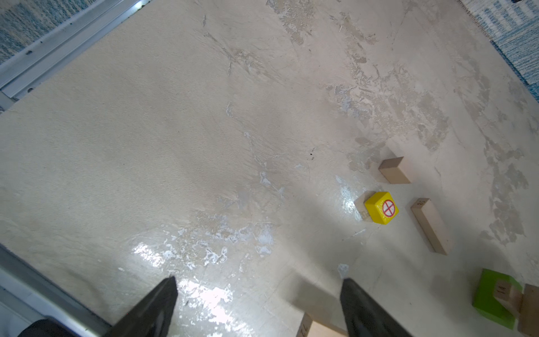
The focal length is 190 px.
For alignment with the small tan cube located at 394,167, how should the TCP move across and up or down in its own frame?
Move 0.181m to the right and 0.030m down.
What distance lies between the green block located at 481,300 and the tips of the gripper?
It measures 0.410m.
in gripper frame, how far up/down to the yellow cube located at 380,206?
Shift 0.068m down.
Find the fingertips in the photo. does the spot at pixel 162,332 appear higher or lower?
The spot at pixel 162,332 is lower in the photo.
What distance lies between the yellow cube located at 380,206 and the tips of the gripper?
It measures 0.215m.
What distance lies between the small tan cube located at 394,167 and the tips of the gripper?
It measures 0.241m.
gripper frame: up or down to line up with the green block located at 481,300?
The gripper should go down.
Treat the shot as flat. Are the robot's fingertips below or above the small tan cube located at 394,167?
The robot's fingertips appear below the small tan cube located at 394,167 in the shot.
